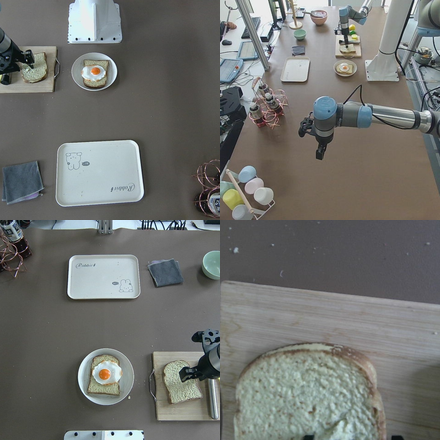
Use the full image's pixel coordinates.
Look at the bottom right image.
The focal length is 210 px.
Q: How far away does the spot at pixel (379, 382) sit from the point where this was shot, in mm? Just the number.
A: 147
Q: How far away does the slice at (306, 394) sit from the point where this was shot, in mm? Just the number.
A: 151
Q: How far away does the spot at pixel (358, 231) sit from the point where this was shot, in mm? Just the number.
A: 153
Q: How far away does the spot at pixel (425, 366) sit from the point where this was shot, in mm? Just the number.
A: 139
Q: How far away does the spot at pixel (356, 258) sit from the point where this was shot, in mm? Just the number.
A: 155
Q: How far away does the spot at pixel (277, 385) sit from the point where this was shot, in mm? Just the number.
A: 153
